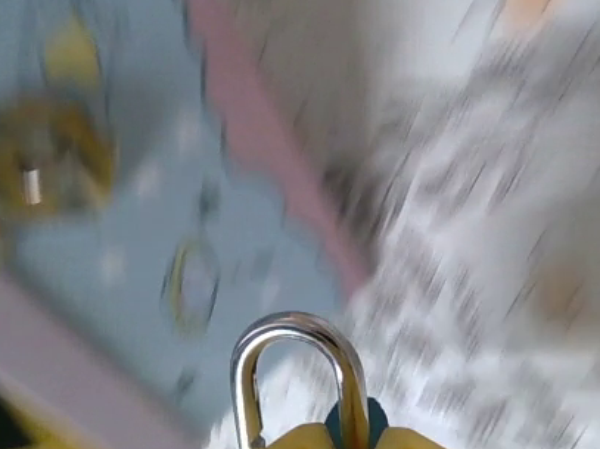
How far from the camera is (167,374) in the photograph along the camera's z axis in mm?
137

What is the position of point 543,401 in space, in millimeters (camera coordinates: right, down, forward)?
(52, 38, 118)

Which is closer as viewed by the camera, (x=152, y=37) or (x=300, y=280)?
(x=152, y=37)

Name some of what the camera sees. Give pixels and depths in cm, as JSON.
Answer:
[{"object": "padlock", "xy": [354, 420], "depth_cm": 8.5}]

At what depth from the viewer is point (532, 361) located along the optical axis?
0.393 ft

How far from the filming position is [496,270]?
0.127m

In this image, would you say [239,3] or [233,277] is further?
[239,3]

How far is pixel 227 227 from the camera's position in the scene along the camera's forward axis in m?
0.132

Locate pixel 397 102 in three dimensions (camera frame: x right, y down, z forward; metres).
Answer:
(0.026, -0.032, 0.150)

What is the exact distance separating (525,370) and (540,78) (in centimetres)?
6.2

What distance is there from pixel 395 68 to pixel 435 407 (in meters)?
0.089

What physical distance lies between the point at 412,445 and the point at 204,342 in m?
0.069

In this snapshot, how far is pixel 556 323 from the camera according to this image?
0.114m

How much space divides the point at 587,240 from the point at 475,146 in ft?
0.112

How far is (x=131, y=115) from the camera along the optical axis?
11.5 cm

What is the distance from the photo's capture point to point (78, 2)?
0.106 meters

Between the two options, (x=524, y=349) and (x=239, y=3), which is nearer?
(x=524, y=349)

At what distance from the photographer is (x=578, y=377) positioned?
4.37 inches
